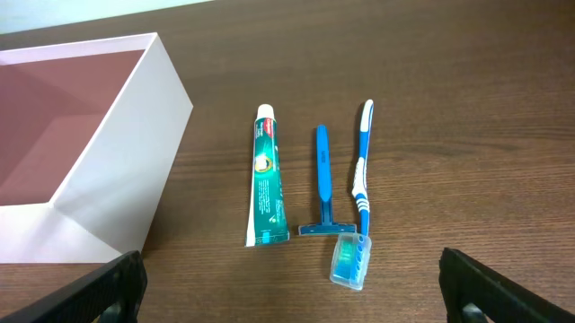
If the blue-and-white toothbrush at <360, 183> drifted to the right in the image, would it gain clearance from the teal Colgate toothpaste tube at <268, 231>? yes
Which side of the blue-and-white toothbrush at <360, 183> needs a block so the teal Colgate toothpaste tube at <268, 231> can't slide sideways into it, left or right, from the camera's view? left
